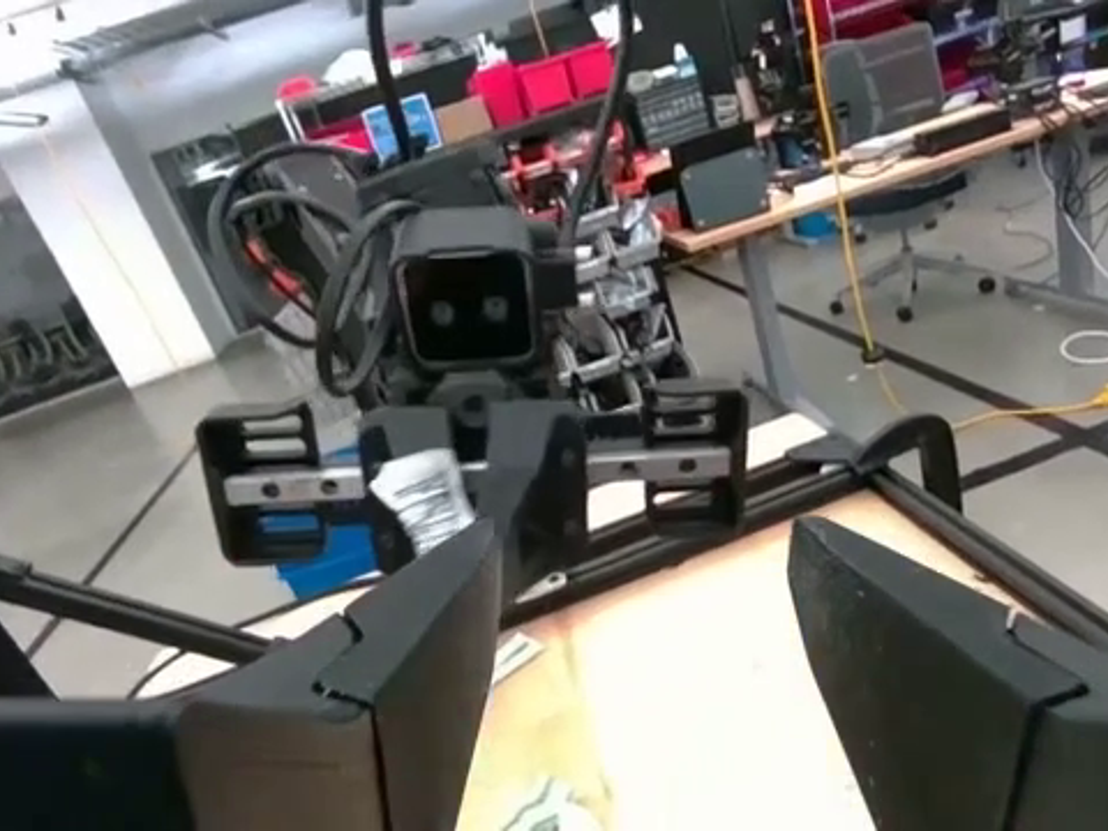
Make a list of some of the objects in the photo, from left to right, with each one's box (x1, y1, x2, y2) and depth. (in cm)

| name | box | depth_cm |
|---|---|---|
| wooden desk | [459, 494, 1011, 831] | 51.5 |
| red storage bin | [469, 62, 526, 129] | 204.7 |
| red storage bin | [517, 55, 575, 115] | 205.6 |
| red storage bin | [563, 42, 614, 99] | 205.7 |
| black office chair | [822, 23, 997, 323] | 334.9 |

